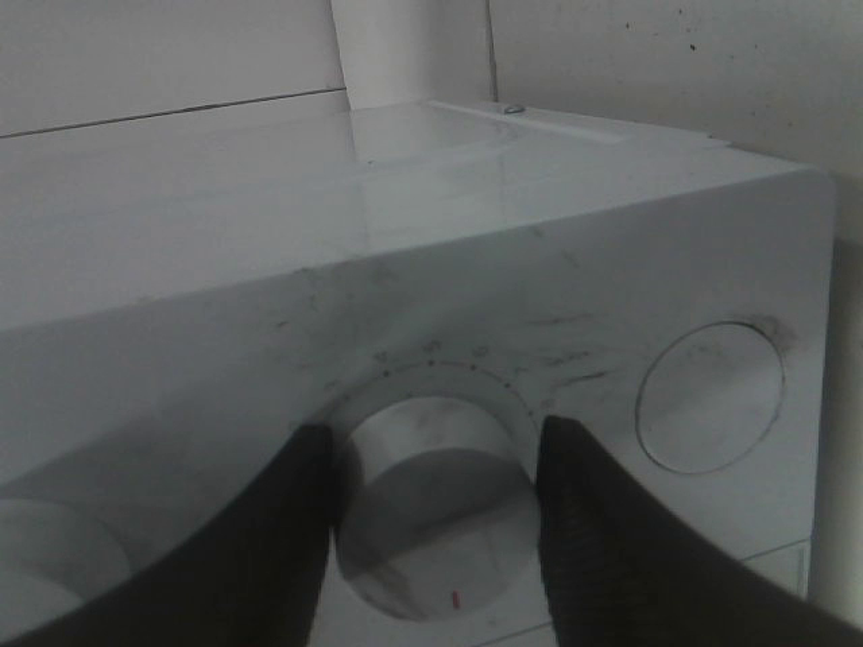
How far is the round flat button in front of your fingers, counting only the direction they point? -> 0.9in.
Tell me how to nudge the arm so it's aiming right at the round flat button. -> Right 2.3in; up 0.0in.
